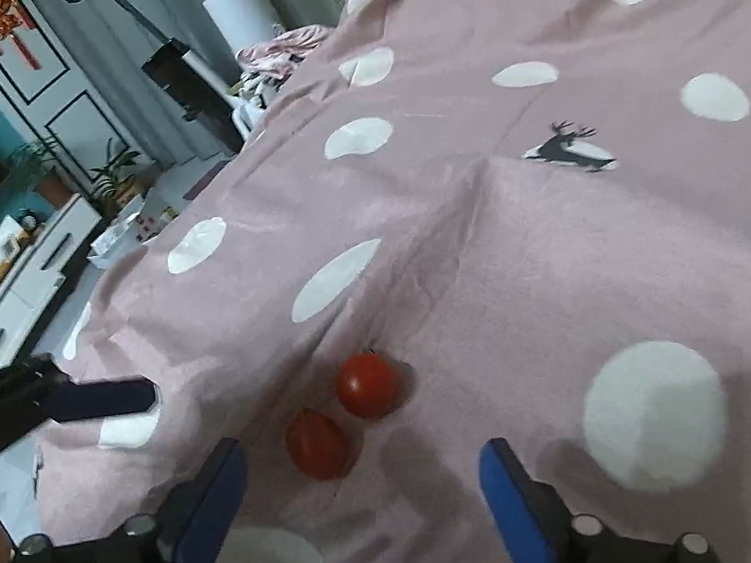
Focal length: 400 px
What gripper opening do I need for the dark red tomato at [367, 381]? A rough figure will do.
0.03 m
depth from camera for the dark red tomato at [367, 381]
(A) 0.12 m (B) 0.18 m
(B) 0.18 m
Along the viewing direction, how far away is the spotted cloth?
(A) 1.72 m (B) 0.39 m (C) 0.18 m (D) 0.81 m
(C) 0.18 m
